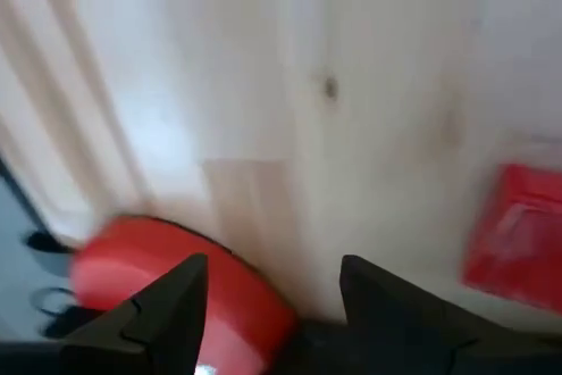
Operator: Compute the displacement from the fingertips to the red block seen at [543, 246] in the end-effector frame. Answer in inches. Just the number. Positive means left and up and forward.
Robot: [-2.7, +0.5, -0.4]
